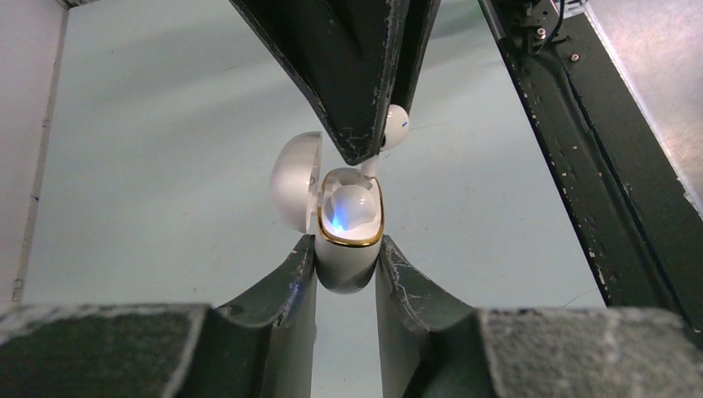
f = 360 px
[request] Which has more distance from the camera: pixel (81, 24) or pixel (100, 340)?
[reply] pixel (81, 24)
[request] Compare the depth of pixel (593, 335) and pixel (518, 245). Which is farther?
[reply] pixel (518, 245)
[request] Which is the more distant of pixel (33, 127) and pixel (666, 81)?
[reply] pixel (33, 127)
